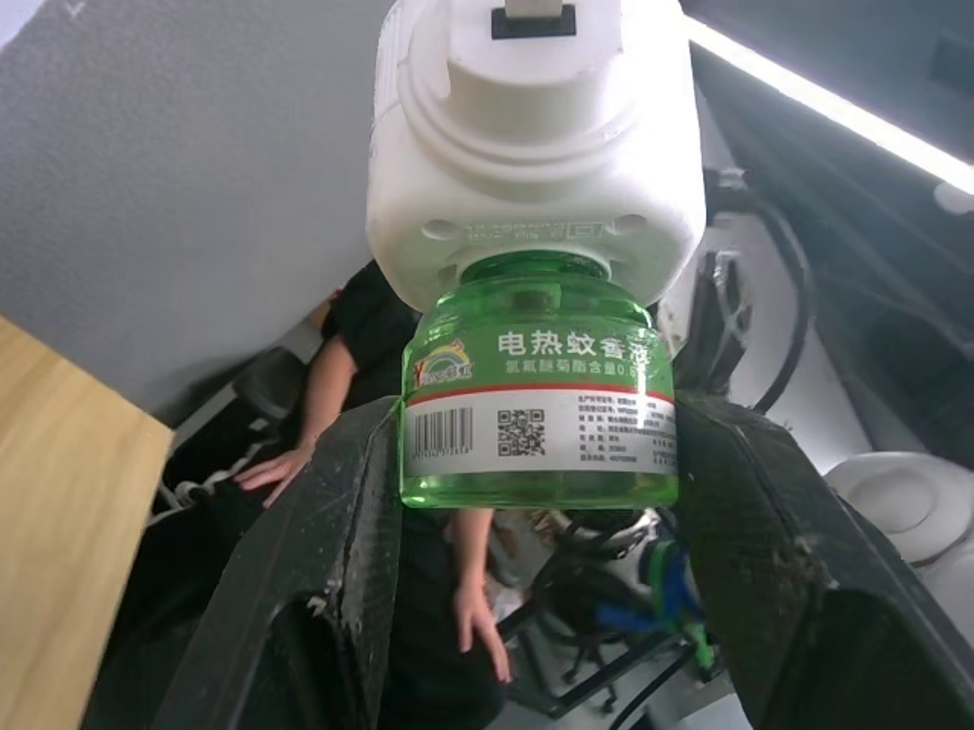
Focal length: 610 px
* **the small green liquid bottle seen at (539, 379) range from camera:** 3 in
